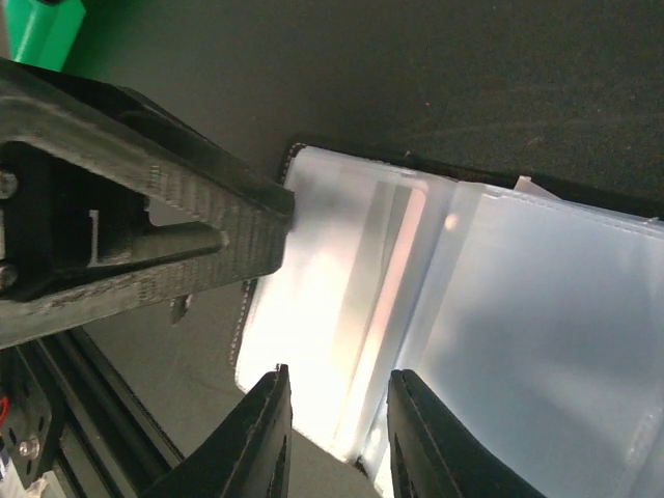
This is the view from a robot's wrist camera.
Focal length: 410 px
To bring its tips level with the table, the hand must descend 4.4 centimetres.
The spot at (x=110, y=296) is 7.5 centimetres above the table.
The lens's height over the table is 12.5 centimetres.
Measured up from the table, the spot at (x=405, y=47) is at 0.0 centimetres.
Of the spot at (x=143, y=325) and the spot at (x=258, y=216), the spot at (x=258, y=216) is higher.
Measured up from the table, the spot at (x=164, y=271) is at 6.6 centimetres.
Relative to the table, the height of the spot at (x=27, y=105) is 9.7 centimetres.
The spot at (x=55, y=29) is 1.8 centimetres above the table.
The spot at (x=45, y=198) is 8.7 centimetres above the table.
